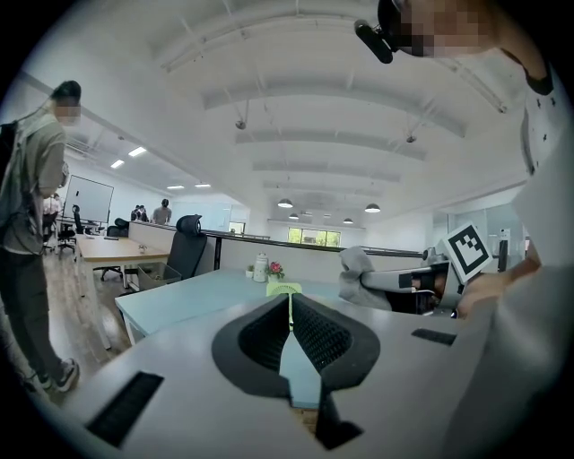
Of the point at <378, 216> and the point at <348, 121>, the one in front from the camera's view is the point at <348, 121>.
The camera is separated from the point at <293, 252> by 1.0 meters.
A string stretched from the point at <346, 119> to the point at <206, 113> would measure 3.1 meters.
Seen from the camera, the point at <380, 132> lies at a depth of 2.5 meters.
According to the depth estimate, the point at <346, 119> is 2.4 meters from the camera.
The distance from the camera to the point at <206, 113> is 2.1 meters.
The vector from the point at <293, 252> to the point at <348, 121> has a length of 3.3 meters.
